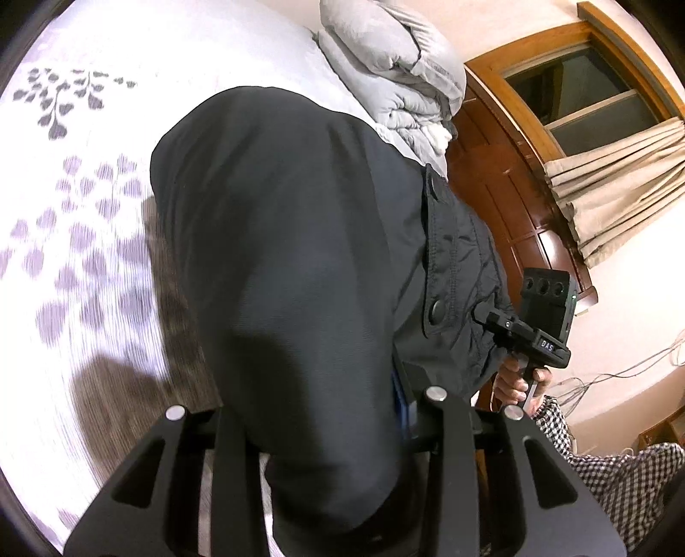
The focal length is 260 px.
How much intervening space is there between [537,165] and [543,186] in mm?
136

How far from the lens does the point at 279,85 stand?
427mm

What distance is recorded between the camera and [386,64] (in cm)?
66.7

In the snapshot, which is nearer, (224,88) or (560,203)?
(224,88)

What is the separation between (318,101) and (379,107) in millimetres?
344

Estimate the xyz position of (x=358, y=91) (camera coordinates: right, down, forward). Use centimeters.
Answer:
(5.4, -69.3, 76.0)

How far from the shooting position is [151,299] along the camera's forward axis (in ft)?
0.47

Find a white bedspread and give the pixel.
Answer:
(86, 223)

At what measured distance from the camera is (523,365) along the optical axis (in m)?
0.25

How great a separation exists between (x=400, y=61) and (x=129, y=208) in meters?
0.93

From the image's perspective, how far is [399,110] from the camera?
860mm

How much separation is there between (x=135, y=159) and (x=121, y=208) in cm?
5.9

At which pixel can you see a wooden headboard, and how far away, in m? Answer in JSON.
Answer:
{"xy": [514, 206], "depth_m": 1.130}

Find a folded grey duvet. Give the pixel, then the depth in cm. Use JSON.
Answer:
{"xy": [398, 77], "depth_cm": 75.0}

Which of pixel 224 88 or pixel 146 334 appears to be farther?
pixel 224 88

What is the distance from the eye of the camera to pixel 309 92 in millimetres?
512

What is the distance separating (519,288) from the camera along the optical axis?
3.662ft

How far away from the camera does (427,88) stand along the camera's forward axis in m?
0.84

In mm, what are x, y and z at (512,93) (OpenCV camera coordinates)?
(1126, -1282, 1146)

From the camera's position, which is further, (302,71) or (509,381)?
(302,71)
